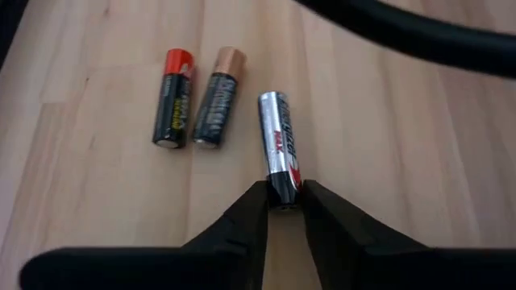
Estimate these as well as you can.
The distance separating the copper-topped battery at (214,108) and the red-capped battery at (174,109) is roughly 19 mm.
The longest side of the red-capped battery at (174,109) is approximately 48 mm.
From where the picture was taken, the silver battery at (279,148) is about 101 mm away.
